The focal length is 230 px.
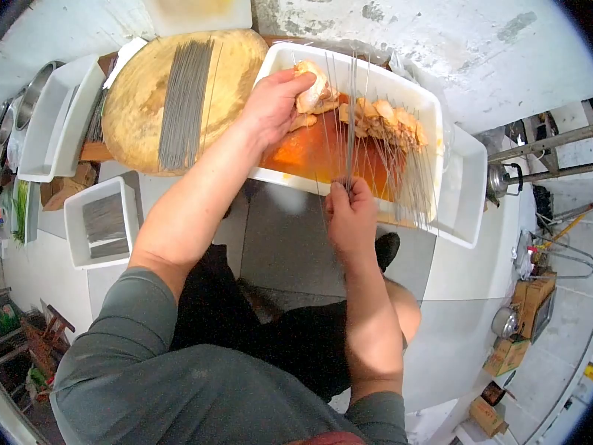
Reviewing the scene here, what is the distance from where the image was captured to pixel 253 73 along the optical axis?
1.381 ft

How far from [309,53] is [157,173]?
414 millimetres

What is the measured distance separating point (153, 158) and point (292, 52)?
37.3 cm

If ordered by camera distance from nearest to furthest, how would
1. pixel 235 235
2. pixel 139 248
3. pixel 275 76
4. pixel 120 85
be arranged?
pixel 139 248, pixel 275 76, pixel 120 85, pixel 235 235

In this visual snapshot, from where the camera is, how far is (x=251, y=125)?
0.260 m

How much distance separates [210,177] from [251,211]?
547 mm

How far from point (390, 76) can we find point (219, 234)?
71.8 cm

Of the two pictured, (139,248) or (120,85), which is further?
(120,85)

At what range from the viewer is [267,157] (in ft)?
1.632

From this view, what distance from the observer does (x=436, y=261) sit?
2.814ft

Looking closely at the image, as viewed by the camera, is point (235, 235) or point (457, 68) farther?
point (235, 235)

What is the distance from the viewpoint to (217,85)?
0.418m

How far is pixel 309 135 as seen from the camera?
495 mm

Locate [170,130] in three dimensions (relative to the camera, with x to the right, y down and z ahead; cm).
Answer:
(-26.4, -19.8, 40.3)

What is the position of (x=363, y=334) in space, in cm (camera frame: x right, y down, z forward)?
(10.1, 16.4, 30.0)

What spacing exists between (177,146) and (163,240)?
0.255 metres

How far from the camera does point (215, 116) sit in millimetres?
417

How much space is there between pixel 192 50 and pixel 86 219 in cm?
76.9

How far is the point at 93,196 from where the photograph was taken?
0.612 metres

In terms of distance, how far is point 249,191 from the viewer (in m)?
0.802

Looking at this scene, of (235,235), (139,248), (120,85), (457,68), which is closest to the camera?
(139,248)

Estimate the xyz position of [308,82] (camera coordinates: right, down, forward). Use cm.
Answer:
(1.7, -18.3, 25.7)

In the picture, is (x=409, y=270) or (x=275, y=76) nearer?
(x=275, y=76)
